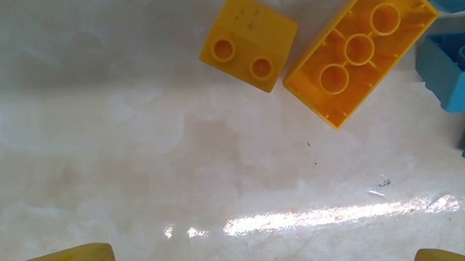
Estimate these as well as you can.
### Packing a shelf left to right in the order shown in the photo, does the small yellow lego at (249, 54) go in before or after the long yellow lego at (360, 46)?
Before

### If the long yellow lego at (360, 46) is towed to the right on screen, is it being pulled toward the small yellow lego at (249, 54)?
No

